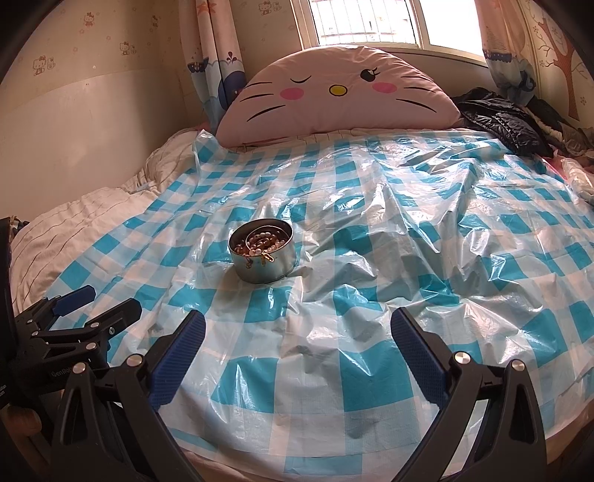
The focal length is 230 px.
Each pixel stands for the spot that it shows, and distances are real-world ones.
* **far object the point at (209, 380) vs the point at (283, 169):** the point at (283, 169)
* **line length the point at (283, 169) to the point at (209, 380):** 25 inches
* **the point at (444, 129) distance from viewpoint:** 28 inches
